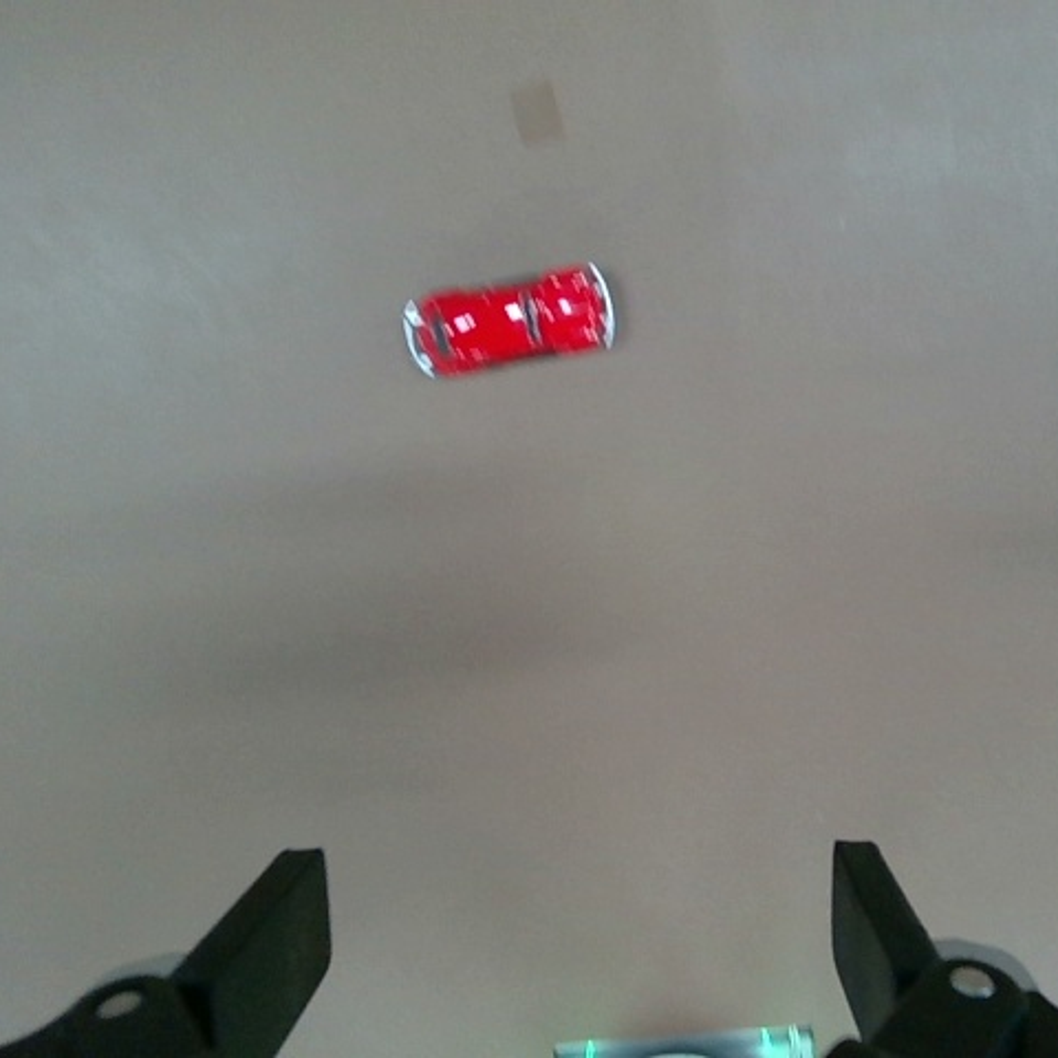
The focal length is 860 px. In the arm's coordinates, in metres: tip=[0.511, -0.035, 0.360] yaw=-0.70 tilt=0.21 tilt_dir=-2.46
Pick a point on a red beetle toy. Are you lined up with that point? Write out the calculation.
Red beetle toy: at (512, 325)
Spot straight below the gripper: (645, 465)
Gap right in the picture ≈ -0.072 m
Gap up in the picture ≈ 0.084 m
Picture right, in the arm's axes = (cos(yaw), sin(yaw)) = (cos(-0.70), sin(-0.70)) = (0.765, -0.644)
Picture up, in the arm's axes = (-sin(yaw), cos(yaw)) = (0.644, 0.765)
Move = gap right × picture right + gap up × picture up = -0.072 × (0.765, -0.644) + 0.084 × (0.644, 0.765) = (-0.001, 0.111) m
New position = tip + move = (0.511, -0.035) + (-0.001, 0.111) = (0.510, 0.076) m
Length of the move = √((-0.001)² + 0.111²) = 0.111 m
Lined up (within 0.02 m)? 0.111 ≥ 0.02, so no
